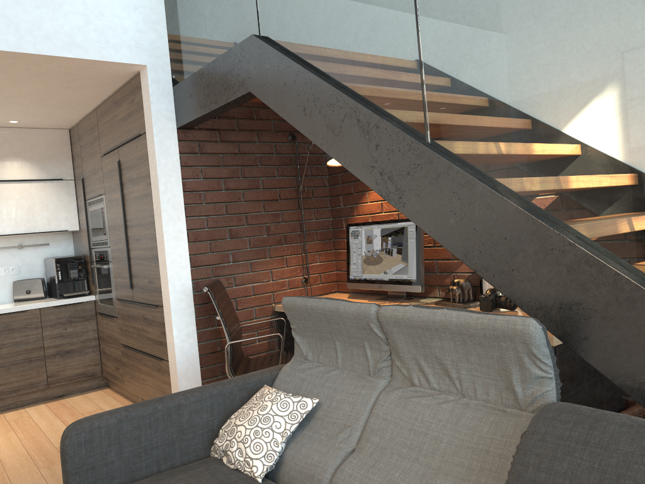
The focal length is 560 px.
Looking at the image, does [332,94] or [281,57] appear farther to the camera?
[281,57]

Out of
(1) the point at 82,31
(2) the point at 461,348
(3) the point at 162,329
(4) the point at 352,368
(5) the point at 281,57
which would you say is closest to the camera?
(2) the point at 461,348

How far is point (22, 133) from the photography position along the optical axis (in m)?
4.97

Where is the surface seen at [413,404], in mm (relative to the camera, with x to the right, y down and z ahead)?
(303, 542, 1860)

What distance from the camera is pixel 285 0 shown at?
2619mm

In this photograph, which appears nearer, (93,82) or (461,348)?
(461,348)

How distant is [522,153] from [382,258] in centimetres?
204

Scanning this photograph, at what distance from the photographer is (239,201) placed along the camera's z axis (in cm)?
391

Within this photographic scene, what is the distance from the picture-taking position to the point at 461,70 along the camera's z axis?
185cm

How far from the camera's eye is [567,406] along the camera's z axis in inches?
56.8

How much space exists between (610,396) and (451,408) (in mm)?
1220

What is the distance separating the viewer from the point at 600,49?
1488 mm

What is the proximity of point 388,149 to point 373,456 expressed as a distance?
109cm

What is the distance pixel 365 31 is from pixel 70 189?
3.91m

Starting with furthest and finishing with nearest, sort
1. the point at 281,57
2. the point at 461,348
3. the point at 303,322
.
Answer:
the point at 281,57, the point at 303,322, the point at 461,348

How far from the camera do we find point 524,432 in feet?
4.68

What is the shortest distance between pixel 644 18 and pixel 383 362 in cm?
134

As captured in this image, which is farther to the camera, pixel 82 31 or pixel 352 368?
pixel 82 31

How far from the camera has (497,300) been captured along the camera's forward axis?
2.98 m

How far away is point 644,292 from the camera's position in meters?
1.41

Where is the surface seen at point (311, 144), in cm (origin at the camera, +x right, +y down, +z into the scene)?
(-8, -75, 430)

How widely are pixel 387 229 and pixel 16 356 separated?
3300 mm

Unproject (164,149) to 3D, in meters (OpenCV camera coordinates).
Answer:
(-1.01, -0.60, 3.59)
